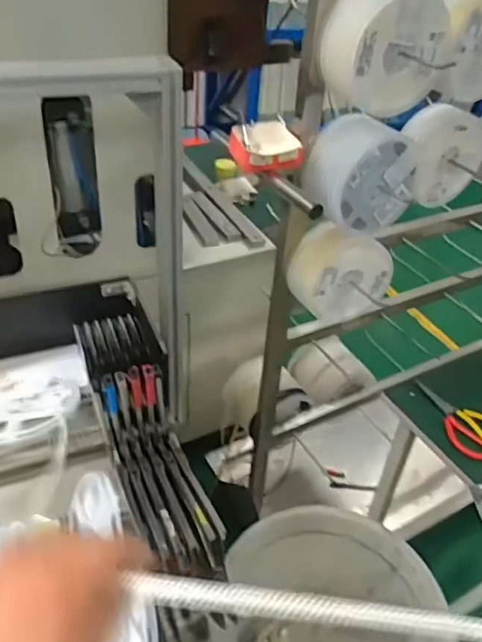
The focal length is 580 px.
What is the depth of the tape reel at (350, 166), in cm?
94.7
